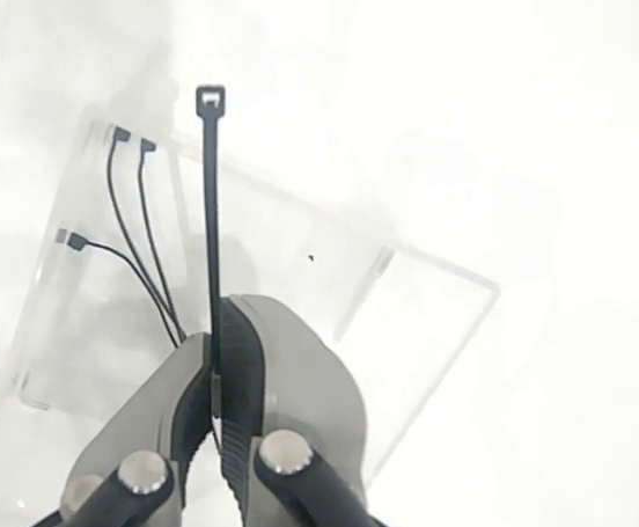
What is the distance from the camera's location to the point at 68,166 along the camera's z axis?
12.9cm

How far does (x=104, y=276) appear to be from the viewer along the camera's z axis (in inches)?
5.50

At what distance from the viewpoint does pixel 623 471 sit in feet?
0.735

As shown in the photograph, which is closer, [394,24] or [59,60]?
[59,60]

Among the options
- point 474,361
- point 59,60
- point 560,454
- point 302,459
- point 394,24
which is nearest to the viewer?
point 302,459

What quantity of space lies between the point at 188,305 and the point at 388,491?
0.109 meters

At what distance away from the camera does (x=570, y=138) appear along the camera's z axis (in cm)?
17.2

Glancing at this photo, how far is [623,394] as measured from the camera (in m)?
0.210

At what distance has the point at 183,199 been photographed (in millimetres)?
141

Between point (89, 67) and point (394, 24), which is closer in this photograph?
point (89, 67)

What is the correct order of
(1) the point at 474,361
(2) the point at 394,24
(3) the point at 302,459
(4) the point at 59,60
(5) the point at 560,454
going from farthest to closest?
1. (5) the point at 560,454
2. (1) the point at 474,361
3. (2) the point at 394,24
4. (4) the point at 59,60
5. (3) the point at 302,459

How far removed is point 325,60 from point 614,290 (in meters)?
0.123

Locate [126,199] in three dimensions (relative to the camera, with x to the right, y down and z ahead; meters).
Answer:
(-0.054, -0.017, 0.136)

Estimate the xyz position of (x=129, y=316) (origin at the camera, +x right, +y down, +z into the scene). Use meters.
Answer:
(-0.057, 0.016, 0.145)

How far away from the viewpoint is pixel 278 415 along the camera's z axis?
0.303 feet

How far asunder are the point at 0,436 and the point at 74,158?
0.091 m

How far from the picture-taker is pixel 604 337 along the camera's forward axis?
20.0 centimetres

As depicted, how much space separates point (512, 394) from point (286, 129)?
4.88 inches

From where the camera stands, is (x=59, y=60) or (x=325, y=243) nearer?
(x=59, y=60)

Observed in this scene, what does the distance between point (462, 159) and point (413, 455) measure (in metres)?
0.104

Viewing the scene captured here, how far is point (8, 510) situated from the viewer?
0.490 feet

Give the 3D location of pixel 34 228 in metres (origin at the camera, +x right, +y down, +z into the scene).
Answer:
(-0.078, -0.010, 0.130)

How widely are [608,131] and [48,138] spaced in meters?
0.157
